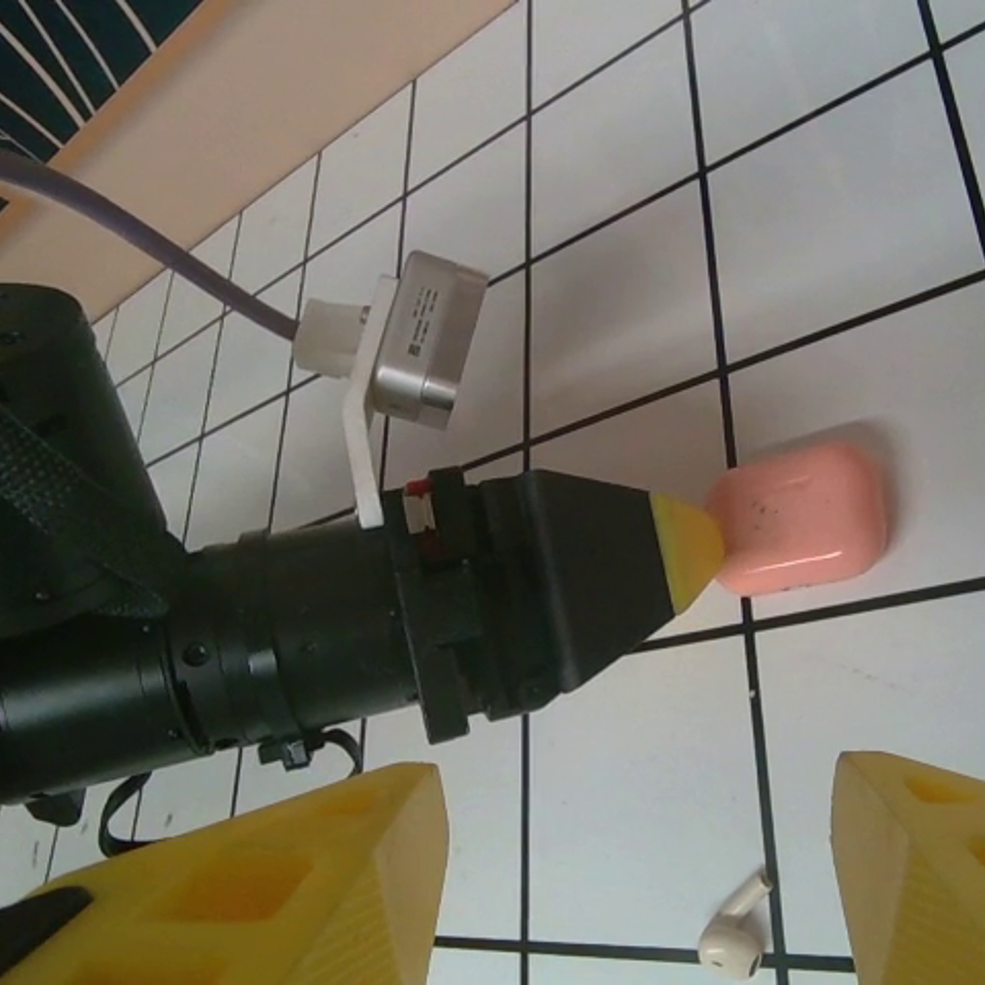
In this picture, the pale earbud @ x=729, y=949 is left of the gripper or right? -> Right.
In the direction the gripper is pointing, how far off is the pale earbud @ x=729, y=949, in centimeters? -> 8.7 centimeters.
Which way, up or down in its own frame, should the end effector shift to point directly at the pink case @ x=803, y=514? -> Down.
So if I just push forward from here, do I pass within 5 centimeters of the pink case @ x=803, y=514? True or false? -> False.
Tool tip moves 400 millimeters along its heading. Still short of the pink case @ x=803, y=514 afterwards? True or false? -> False.
